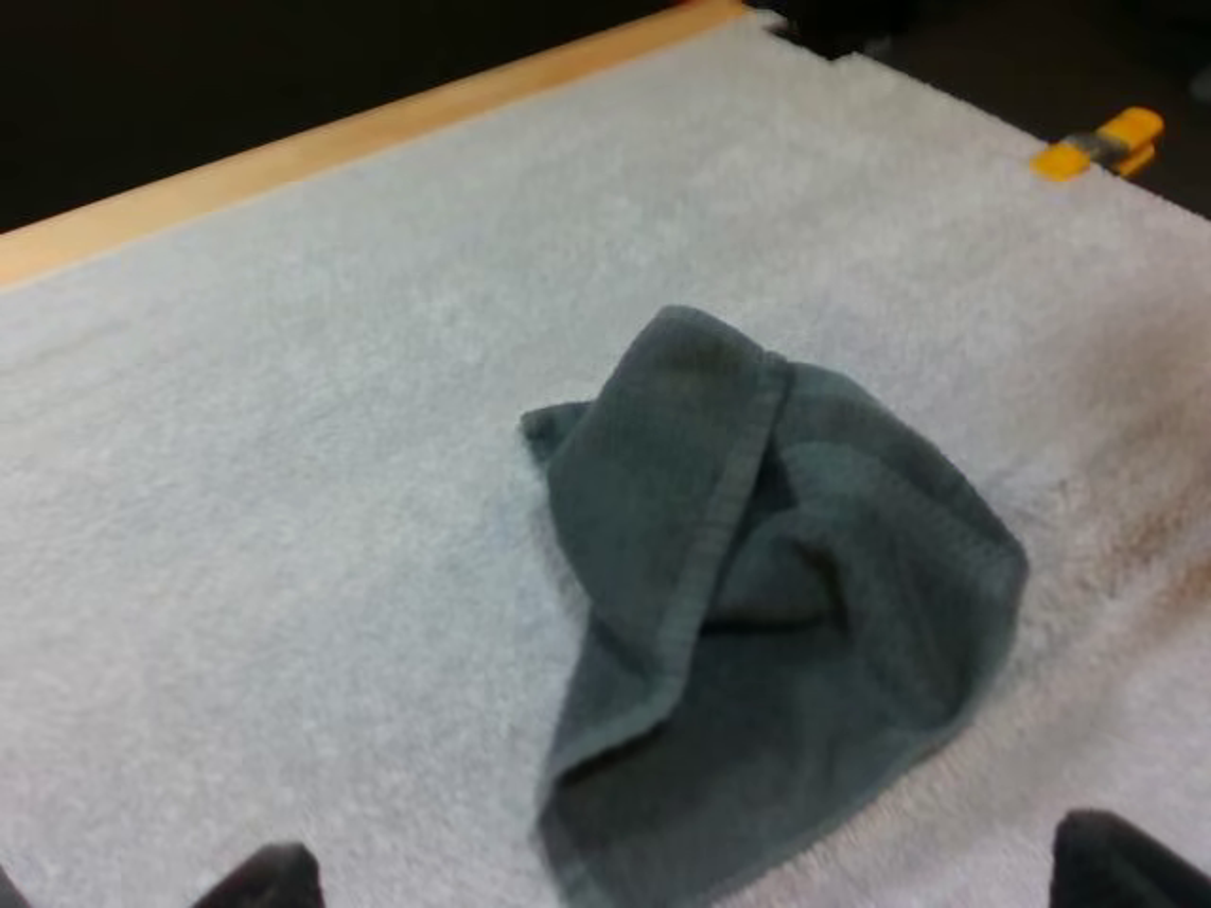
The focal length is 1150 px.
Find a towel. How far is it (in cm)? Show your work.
Location: (801, 581)
Opposite edges: (592, 610), (1019, 590)
Size in the image = √((1019 - 592)² + (610 - 590)²) = 427 px
True size ≈ 17.1 cm
Depth = focal length · true size / size in the image = 1150 · 17.1 / 427 = 46.1 cm
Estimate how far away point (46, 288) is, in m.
0.605
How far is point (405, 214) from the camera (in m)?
0.645
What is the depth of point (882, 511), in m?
0.482
